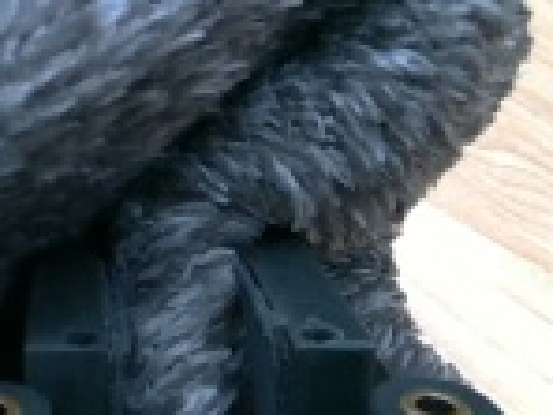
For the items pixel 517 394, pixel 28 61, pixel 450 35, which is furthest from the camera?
pixel 517 394

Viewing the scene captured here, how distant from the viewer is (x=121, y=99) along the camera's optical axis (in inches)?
3.08

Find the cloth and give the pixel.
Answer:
(87, 147)

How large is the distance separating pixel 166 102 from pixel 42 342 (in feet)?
0.091

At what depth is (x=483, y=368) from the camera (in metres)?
0.215

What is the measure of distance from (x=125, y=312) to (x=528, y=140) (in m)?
0.219

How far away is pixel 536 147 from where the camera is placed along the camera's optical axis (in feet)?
0.913

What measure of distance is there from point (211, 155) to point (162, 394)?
2.7 centimetres

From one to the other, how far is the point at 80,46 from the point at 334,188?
3.4 cm

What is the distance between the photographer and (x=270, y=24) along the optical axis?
87 mm

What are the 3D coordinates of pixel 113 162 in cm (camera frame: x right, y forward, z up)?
(-1.7, 8.3, 0.5)

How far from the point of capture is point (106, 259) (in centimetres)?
8.7

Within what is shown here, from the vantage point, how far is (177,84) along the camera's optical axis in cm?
8.3

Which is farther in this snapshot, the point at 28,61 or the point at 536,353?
the point at 536,353

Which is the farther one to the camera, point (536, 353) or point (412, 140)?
point (536, 353)

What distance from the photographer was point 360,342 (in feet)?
0.252

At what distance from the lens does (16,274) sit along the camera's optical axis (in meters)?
0.082

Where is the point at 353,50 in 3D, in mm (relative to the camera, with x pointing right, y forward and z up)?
(8, 93, 17)
